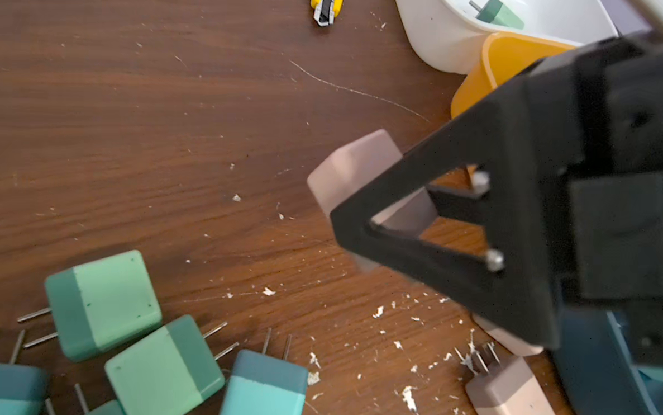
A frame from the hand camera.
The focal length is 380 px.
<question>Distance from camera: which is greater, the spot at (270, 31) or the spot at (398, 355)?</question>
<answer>the spot at (270, 31)</answer>
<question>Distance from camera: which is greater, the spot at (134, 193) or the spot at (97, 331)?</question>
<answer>the spot at (134, 193)</answer>
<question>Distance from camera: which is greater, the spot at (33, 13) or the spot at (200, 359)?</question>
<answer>the spot at (33, 13)</answer>
